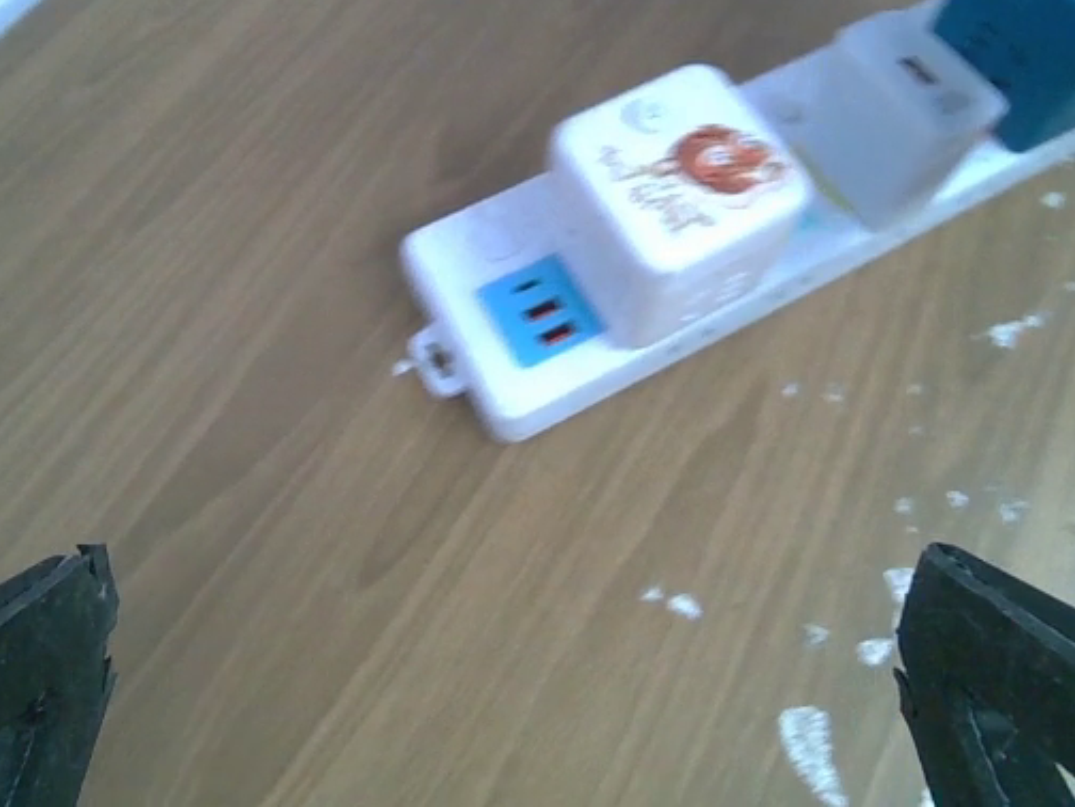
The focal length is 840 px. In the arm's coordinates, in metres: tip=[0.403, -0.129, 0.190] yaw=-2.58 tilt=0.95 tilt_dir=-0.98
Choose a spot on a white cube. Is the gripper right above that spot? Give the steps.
White cube: at (681, 197)
Going straight down, the gripper lands at: (531, 705)
Gap right in the picture ≈ 0.045 m
Gap up in the picture ≈ 0.118 m
Picture right, in the arm's axes = (cos(yaw), sin(yaw)) = (cos(-2.58), sin(-2.58)) = (-0.846, -0.533)
Picture up, in the arm's axes = (-sin(yaw), cos(yaw)) = (0.533, -0.846)
Move = gap right × picture right + gap up × picture up = 0.045 × (-0.846, -0.533) + 0.118 × (0.533, -0.846) = (0.025, -0.124) m
Goal = tip + move = (0.403, -0.129) + (0.025, -0.124) = (0.428, -0.253) m
Length of the move = √(0.025² + (-0.124)²) = 0.126 m
Lined up (within 0.02 m)? 0.126 ≥ 0.02, so no
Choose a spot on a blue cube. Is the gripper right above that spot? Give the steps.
Blue cube: at (1069, 50)
Going straight down, the gripper lands at: (531, 705)
Gap right in the picture ≈ 0.176 m
Gap up in the picture ≈ 0.180 m
Picture right, in the arm's axes = (cos(yaw), sin(yaw)) = (cos(-2.58), sin(-2.58)) = (-0.846, -0.533)
Picture up, in the arm's axes = (-sin(yaw), cos(yaw)) = (0.533, -0.846)
Move = gap right × picture right + gap up × picture up = 0.176 × (-0.846, -0.533) + 0.180 × (0.533, -0.846) = (-0.053, -0.246) m
Goal = tip + move = (0.403, -0.129) + (-0.053, -0.246) = (0.350, -0.375) m
Length of the move = √((-0.053)² + (-0.246)²) = 0.252 m
Lined up (within 0.02 m)? 0.252 ≥ 0.02, so no
